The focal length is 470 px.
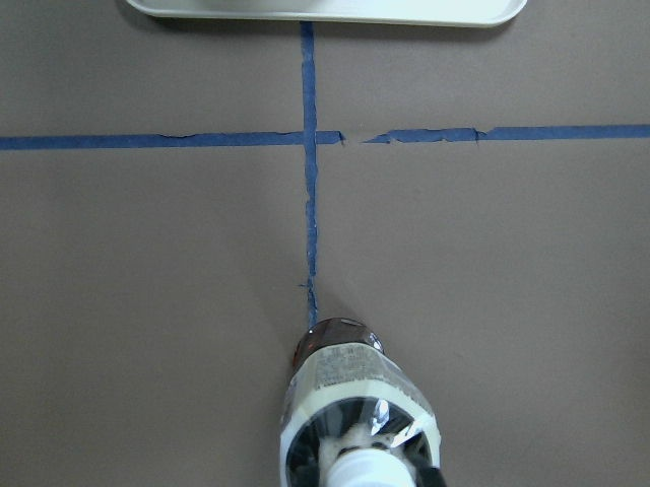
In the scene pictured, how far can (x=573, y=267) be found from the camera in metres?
0.35

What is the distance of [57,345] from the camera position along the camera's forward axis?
344mm

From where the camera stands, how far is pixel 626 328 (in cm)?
35.3

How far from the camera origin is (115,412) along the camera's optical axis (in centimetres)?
34.4

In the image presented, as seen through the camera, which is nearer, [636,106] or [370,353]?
[370,353]

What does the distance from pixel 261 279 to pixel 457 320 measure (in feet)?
0.49

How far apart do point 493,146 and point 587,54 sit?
0.10 m

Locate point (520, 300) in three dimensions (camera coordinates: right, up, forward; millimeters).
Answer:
(145, -44, 352)

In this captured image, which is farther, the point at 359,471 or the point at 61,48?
the point at 61,48

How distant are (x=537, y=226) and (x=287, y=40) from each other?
234 millimetres

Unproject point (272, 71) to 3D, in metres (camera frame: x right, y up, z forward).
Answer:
(-0.040, 0.128, 0.352)

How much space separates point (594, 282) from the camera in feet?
1.16

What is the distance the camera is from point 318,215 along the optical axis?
0.35 meters

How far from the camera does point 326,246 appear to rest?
34.9 cm

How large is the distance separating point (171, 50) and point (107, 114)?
0.07 metres

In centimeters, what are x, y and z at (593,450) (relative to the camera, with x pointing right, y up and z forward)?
(20.0, -15.7, 35.0)

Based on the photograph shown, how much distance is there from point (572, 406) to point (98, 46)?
0.45 m

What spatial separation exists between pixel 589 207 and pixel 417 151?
13.6 cm

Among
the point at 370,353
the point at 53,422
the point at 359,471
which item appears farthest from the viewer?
the point at 53,422

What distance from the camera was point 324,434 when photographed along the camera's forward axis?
0.17 m

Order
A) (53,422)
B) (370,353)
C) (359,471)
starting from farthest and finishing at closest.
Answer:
(53,422), (370,353), (359,471)

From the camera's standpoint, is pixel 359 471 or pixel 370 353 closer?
pixel 359 471

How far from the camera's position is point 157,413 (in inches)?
13.56
